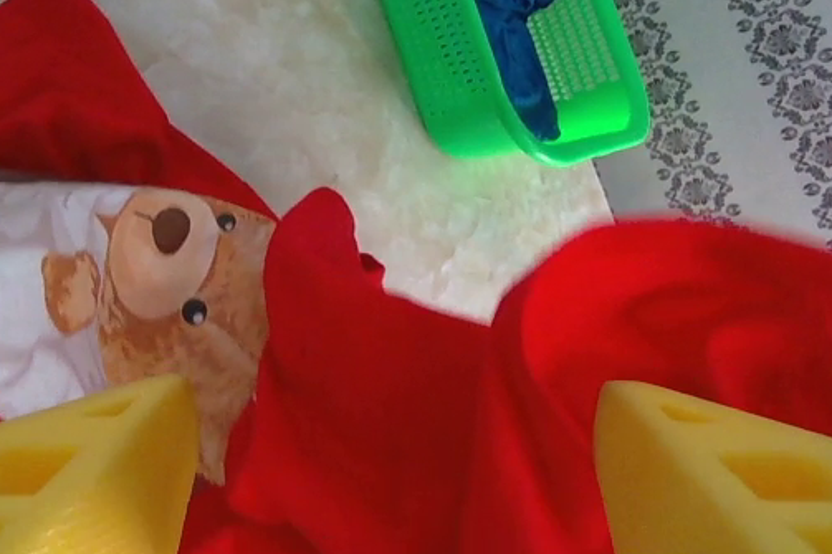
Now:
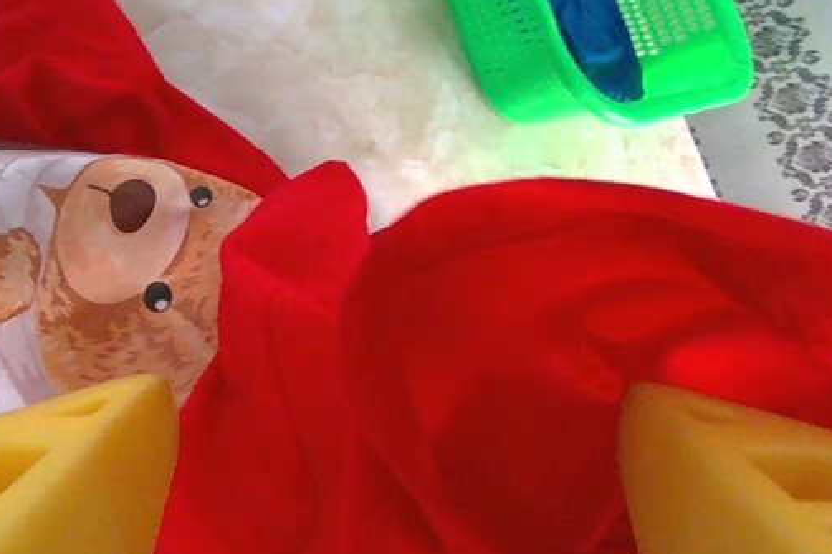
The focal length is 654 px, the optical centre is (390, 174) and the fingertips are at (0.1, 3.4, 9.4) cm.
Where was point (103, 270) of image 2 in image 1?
[148, 288]
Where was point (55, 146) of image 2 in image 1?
[71, 176]
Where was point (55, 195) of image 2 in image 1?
[107, 222]
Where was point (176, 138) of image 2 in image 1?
[175, 169]
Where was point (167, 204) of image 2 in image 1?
[199, 229]
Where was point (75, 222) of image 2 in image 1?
[124, 246]
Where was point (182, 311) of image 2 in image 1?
[217, 323]
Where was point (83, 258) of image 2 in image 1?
[131, 278]
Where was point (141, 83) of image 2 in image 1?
[147, 119]
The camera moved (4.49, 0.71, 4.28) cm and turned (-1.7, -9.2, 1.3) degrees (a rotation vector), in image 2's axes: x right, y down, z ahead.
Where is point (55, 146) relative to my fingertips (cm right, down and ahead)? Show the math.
In image 1: (71, 176)
Lens distortion: small
Without the rotation = (71, 176) rotated by (1.7, 9.2, -1.3) degrees = (192, 163)
Shift in x = 192 - 55 = 137 px
Pixels from centre = 192 - 390 = -198 px
Depth = (focal length × move right - pixels from centre × move ahead) / shift = (654 × 4.49 - (-198) × 4.28) / 137 = (2936.46 - (-847.44)) / 137 = 3783.9 / 137 = 27.6 cm
Right of the camera ≈ -14.3 cm
Down from the camera ≈ -1.2 cm
From the fingertips = (right, down, depth) - fingertips = (-14.3, -1.2, 27.6) - (0.1, 3.4, 9.4) = (-14.4, -4.6, 18.2) cm
If I closed now, would that point be between the fingertips? no
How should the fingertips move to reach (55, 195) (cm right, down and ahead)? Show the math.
In image 1: (107, 222)
Lens distortion: small
Without the rotation = (107, 222) rotated by (1.7, 9.2, -1.3) degrees = (226, 205)
Shift in x = 226 - 55 = 171 px
Pixels from centre = 226 - 390 = -164 px
Depth = (focal length × move right - pixels from centre × move ahead) / shift = (654 × 4.49 - (-164) × 4.28) / 171 = (2936.46 - (-701.92)) / 171 = 3638.38 / 171 = 21.3 cm
Right of the camera = (x - centre x) × depth / focal length = (55 - 390) × 21.3 / 654 = -10.9 cm
Down from the camera = (y - centre y) × depth / focal length = (195 - 174) × 21.3 / 654 = 0.7 cm
From the fingertips = (right, down, depth) - fingertips = (-10.9, 0.7, 21.3) - (0.1, 3.4, 9.4) = (-11.0, -2.7, 11.9) cm
If I closed now, would that point be between the fingertips? no
